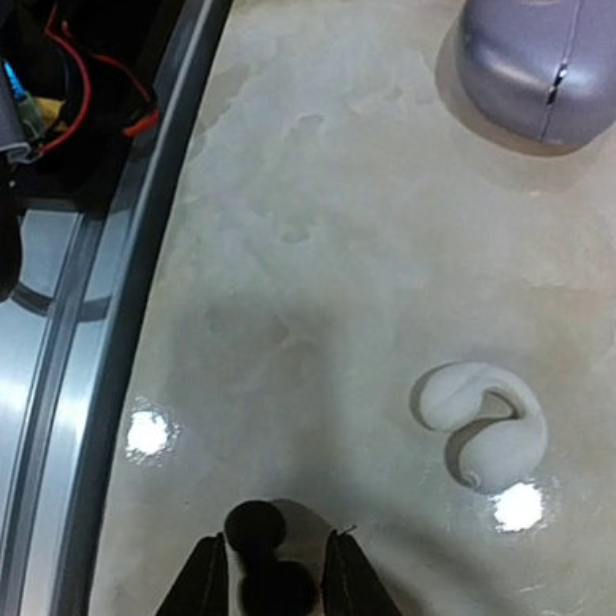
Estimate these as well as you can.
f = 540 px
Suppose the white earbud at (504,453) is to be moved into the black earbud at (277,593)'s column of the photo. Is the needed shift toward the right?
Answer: No.
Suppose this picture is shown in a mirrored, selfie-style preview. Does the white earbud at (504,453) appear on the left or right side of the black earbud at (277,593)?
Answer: Left.
